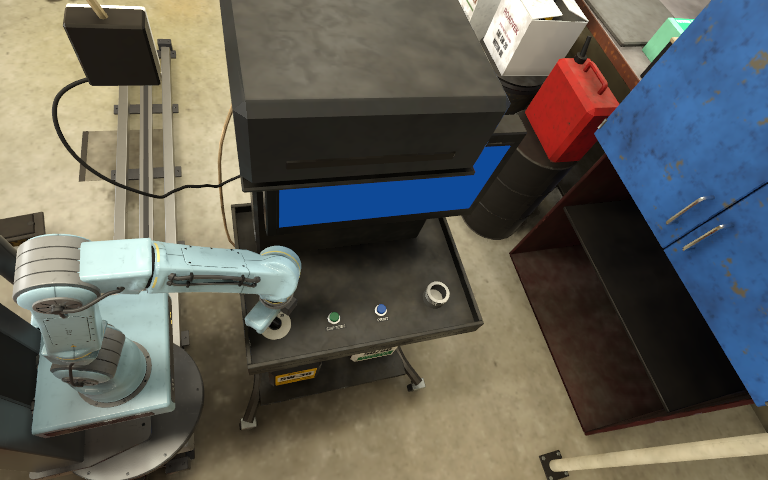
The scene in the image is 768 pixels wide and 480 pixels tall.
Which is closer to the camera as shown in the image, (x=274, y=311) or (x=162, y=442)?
(x=274, y=311)

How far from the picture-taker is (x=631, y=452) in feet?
4.55

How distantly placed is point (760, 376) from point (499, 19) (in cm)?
159.5

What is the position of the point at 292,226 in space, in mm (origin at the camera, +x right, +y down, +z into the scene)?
(-191, -28, 918)

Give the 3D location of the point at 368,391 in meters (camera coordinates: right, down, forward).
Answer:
(-0.063, 0.620, 1.798)

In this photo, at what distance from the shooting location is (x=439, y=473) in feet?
5.58

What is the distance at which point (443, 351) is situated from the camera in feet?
6.40

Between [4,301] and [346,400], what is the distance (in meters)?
1.37

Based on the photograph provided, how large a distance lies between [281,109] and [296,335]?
2.110 feet

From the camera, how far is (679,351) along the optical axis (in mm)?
1653

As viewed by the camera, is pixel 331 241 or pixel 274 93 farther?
pixel 331 241

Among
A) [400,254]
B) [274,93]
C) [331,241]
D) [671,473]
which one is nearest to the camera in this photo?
[274,93]

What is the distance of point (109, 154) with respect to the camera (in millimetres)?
2087

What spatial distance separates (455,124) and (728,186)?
894mm

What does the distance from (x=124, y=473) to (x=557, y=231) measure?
196.9 centimetres

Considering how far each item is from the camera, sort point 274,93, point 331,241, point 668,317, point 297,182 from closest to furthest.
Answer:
point 274,93, point 297,182, point 331,241, point 668,317

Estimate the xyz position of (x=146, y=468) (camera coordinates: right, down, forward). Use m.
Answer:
(-0.708, 0.681, 1.310)

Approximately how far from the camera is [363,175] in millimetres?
689

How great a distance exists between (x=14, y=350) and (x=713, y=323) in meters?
1.71

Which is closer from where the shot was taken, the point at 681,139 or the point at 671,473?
the point at 681,139

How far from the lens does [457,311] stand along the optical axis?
115.6cm

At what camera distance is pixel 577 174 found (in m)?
2.46

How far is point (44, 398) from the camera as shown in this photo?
103.9cm
